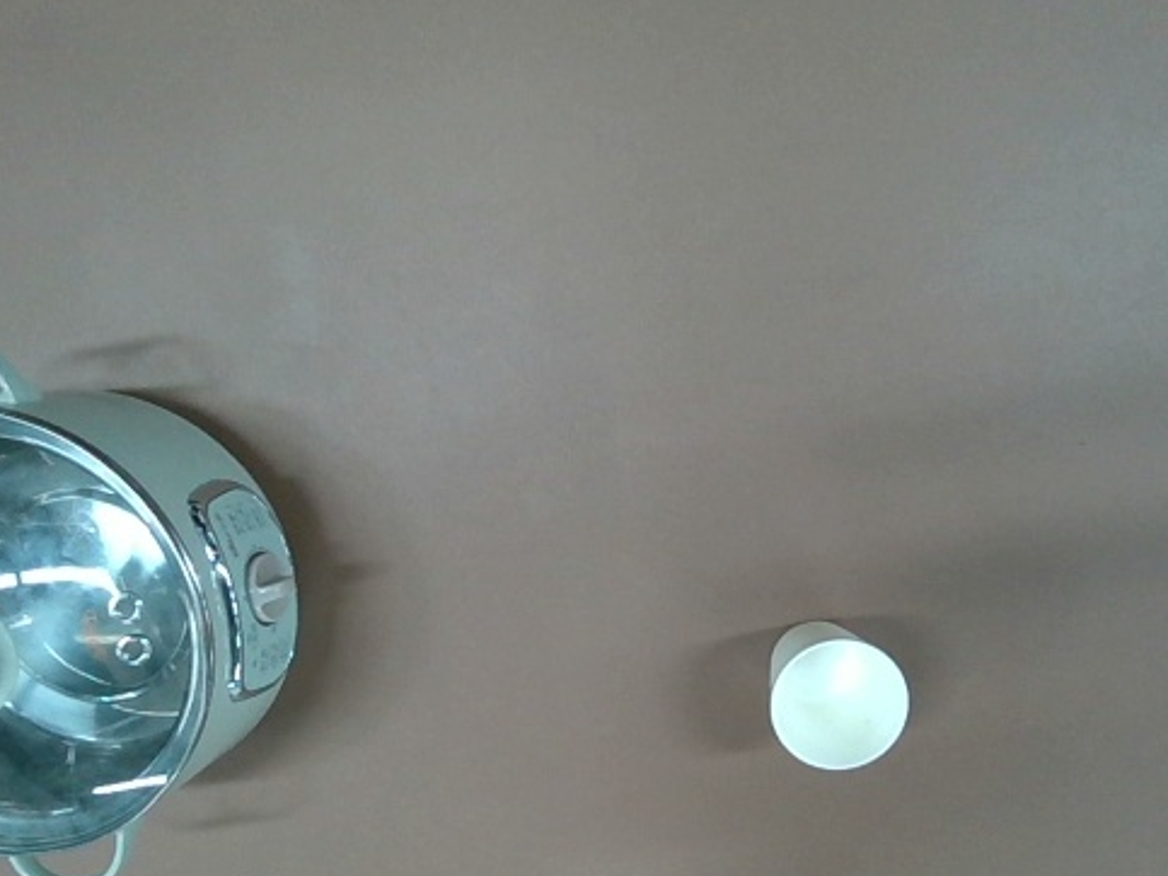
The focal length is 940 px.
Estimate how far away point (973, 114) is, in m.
0.537
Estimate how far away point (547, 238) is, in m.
0.560
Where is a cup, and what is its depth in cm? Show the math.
Position in the image: (837, 690)
Edge pixels: (772, 695), (908, 695)
Size in the image = 908 - 772 = 136 px
Physical size ~ 7.7 cm
Depth = focal length * physical size / size in the image = 940 * 7.7 / 136 = 53.2 cm
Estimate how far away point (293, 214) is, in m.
0.562
